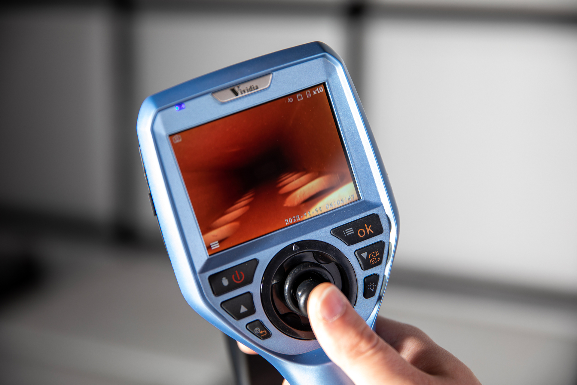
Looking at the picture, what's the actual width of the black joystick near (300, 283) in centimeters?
4.3 cm.
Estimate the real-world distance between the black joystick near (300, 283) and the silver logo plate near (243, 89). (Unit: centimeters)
8.8 cm.
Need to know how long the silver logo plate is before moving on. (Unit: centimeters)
2.6 cm.
